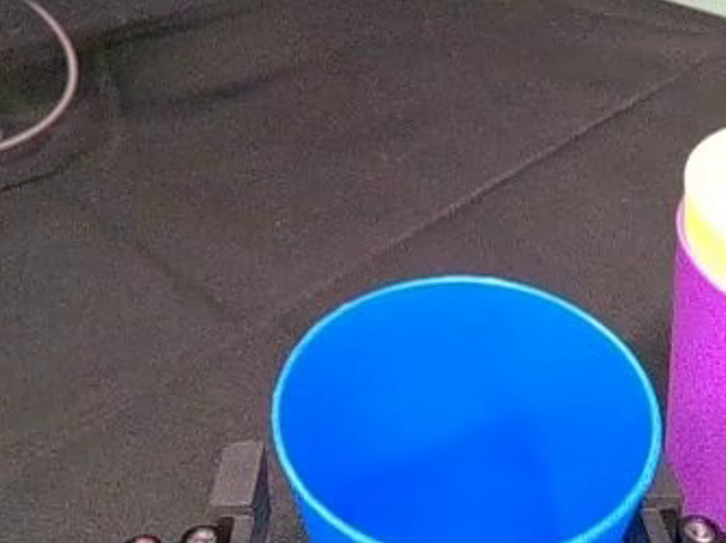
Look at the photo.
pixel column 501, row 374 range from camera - 17.7 cm
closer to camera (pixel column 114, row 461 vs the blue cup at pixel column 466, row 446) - The blue cup at pixel column 466, row 446
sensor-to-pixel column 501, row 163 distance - 35.6 cm
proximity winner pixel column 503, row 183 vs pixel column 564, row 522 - Pixel column 564, row 522
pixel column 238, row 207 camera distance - 33.7 cm
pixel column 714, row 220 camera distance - 16.1 cm
